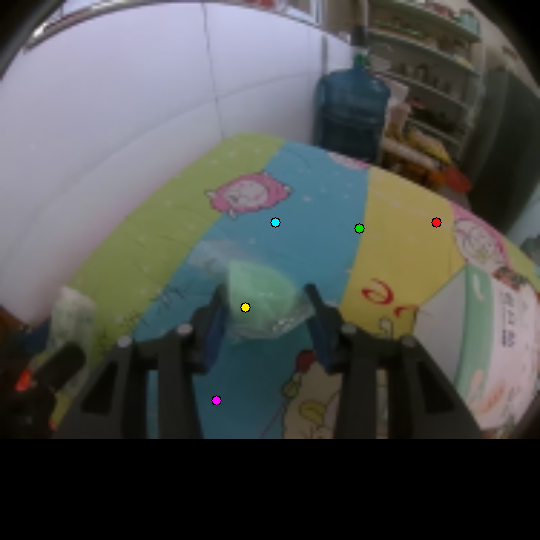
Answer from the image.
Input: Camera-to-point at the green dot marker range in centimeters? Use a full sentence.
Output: From where the picture was taken, the point at the green dot marker is about 17.6 centimetres away.
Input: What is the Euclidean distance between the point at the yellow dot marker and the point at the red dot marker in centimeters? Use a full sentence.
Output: The real-world distance between the point at the yellow dot marker and the point at the red dot marker is approximately 22.2 centimetres.
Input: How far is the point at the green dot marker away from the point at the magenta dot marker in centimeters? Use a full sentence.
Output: Measured point to point, the point at the green dot marker and the point at the magenta dot marker are 17.8 centimetres apart.
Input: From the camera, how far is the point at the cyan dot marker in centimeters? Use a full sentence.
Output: From where the picture was taken, the point at the cyan dot marker is about 18.7 centimetres away.
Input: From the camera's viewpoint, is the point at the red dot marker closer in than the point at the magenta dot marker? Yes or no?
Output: no
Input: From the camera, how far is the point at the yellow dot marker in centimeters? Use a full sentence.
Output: Along the camera's viewing axis, the point at the yellow dot marker is 10.1 centimetres out.
